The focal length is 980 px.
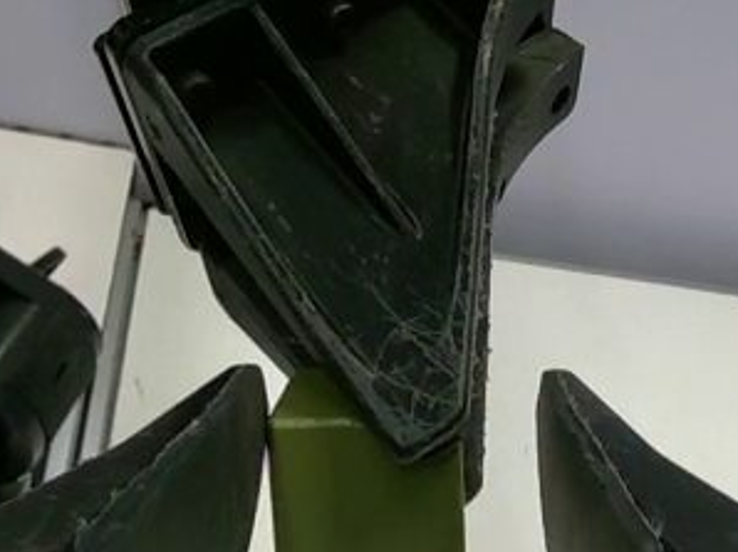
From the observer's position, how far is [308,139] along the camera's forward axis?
17.0 cm

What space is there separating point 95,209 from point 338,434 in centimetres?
54.3

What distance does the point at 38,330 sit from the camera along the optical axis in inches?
15.95

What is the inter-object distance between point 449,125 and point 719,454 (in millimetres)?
535

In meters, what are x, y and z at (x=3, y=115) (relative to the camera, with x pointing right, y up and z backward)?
(-0.254, 0.112, -0.694)

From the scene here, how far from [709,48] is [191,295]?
15.70 inches

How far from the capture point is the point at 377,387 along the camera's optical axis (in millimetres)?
146

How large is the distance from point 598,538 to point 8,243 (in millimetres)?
585

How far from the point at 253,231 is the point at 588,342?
0.557 meters

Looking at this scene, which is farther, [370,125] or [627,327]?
[627,327]

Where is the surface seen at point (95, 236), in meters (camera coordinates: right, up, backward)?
(-0.175, 0.026, -0.640)

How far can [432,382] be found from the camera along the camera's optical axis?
0.147 metres

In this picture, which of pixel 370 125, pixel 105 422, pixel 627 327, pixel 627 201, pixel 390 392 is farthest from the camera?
pixel 627 201

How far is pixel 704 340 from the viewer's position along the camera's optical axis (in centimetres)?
71.8

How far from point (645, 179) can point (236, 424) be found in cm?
67.7

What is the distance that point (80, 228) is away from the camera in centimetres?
64.3

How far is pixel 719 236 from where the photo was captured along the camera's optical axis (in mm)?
805

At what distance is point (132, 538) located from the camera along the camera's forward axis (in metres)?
0.090

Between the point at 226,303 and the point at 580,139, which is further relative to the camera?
the point at 580,139

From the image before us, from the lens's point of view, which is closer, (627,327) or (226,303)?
(226,303)

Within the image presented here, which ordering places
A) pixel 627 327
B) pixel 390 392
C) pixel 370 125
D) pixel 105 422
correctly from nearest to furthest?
1. pixel 390 392
2. pixel 370 125
3. pixel 105 422
4. pixel 627 327

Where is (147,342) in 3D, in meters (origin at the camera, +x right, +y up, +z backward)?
(-0.132, -0.040, -0.595)

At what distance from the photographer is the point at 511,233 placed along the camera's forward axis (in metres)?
0.796
